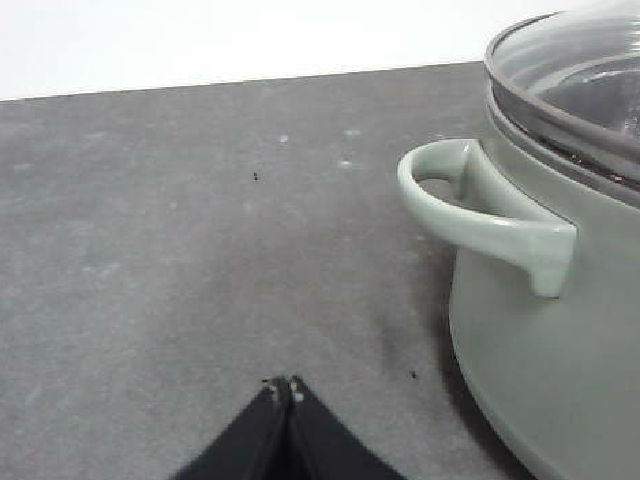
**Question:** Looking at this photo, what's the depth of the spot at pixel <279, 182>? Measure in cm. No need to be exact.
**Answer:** 51 cm

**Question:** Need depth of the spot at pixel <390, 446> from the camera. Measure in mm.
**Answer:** 270 mm

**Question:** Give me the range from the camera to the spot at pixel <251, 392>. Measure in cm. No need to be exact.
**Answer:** 30 cm

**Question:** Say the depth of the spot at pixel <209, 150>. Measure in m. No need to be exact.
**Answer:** 0.57 m

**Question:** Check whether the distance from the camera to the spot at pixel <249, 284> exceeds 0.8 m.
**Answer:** No

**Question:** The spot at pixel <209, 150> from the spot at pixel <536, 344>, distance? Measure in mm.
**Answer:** 421 mm

